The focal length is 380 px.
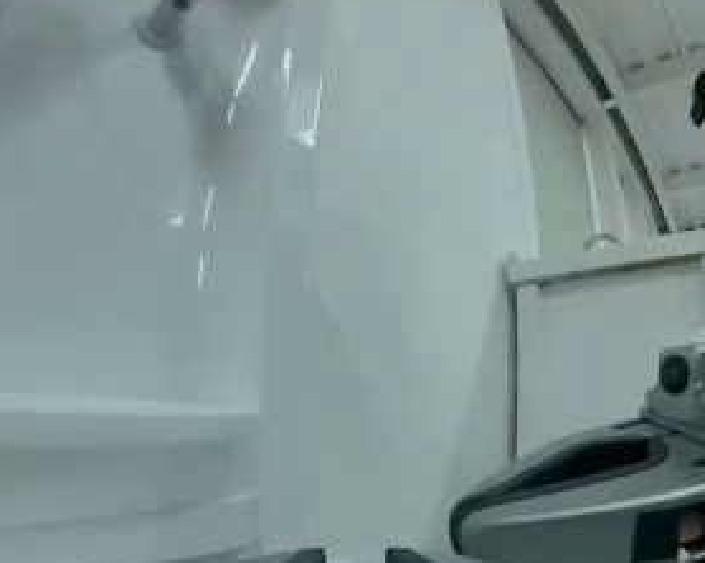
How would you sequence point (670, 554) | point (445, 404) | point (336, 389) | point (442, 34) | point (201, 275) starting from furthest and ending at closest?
1. point (442, 34)
2. point (445, 404)
3. point (336, 389)
4. point (201, 275)
5. point (670, 554)

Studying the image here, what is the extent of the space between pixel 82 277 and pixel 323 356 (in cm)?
39.2

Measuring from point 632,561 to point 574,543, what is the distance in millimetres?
21

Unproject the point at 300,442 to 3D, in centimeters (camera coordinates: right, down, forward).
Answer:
(-6.8, 20.5, 45.8)

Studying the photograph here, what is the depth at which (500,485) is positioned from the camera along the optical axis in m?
0.13

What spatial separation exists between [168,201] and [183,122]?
46 millimetres

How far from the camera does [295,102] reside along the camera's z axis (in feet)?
0.68

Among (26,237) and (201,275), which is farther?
(201,275)

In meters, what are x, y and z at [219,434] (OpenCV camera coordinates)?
(-0.049, 0.055, 0.127)

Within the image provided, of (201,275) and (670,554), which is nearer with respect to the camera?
(670,554)

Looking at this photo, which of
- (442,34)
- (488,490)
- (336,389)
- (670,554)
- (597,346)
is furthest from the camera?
(442,34)

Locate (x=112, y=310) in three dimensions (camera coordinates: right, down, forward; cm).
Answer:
(-10.0, 0.9, 14.6)

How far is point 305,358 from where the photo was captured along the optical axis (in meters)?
0.49

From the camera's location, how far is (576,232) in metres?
1.96

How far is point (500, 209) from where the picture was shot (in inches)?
37.68

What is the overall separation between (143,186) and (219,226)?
4.0 cm

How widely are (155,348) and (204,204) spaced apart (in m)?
0.07

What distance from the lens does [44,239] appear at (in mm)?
133

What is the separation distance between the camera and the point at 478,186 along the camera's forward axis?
2.962 feet

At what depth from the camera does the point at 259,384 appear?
6.16 inches

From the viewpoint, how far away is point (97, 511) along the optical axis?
94mm

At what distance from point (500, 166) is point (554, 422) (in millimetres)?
680

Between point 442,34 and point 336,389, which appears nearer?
point 336,389
